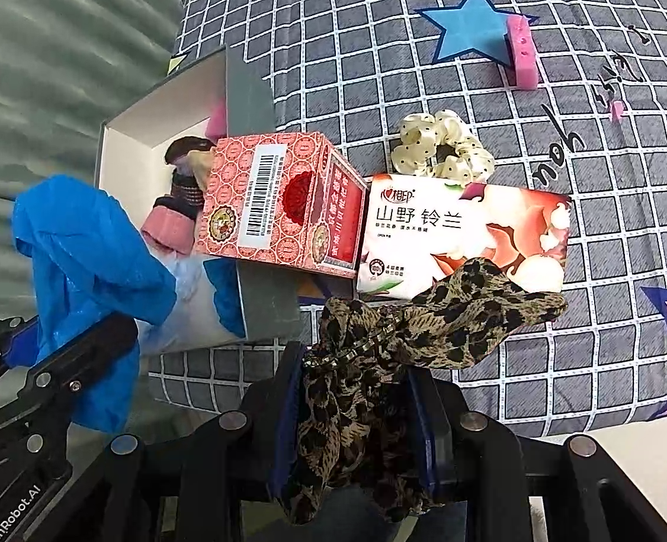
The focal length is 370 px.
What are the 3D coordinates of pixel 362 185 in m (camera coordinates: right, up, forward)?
(0.021, 0.064, 0.268)

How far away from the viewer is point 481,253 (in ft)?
0.771

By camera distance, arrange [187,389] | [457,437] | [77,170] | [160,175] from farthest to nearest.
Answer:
1. [77,170]
2. [160,175]
3. [187,389]
4. [457,437]

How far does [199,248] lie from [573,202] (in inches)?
11.89

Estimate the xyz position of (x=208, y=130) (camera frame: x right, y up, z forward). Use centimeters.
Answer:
(-14.8, 16.2, 38.6)

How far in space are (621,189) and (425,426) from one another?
0.312 metres

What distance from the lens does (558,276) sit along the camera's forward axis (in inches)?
8.46

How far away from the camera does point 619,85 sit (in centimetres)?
24.4

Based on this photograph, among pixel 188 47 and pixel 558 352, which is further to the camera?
pixel 188 47

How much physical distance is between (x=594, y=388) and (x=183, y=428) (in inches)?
47.81

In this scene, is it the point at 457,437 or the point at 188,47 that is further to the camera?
the point at 188,47

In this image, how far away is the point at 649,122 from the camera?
23.3 centimetres

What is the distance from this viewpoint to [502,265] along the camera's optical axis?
0.753 feet

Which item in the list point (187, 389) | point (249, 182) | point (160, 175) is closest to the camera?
point (249, 182)

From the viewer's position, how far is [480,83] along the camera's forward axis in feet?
0.993

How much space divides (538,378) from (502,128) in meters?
0.225

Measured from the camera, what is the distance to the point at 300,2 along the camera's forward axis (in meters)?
0.382

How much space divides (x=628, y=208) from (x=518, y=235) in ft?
0.466

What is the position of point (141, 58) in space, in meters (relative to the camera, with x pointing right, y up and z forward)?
(-0.606, 0.643, 0.874)

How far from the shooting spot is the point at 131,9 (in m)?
0.780

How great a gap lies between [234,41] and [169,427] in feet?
3.705

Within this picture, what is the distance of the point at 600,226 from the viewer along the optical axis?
25.6 centimetres

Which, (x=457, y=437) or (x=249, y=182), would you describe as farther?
(x=249, y=182)
